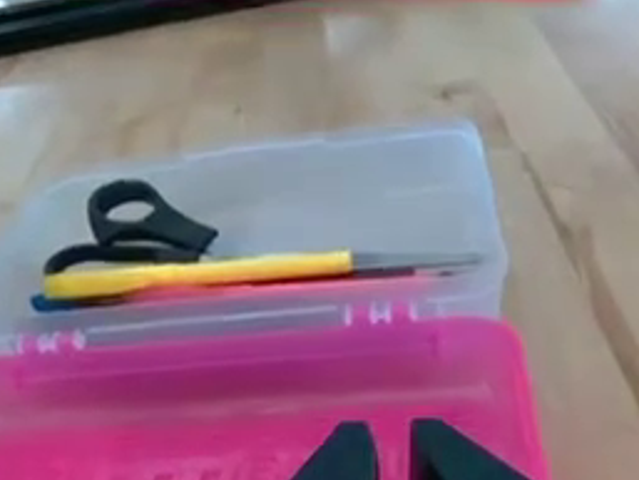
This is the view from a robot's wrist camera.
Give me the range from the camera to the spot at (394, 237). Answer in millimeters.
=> 368 mm, roughly.
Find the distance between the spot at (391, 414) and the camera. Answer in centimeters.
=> Depth: 28.2 cm.
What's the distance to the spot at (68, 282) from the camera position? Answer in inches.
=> 13.6 in from the camera.
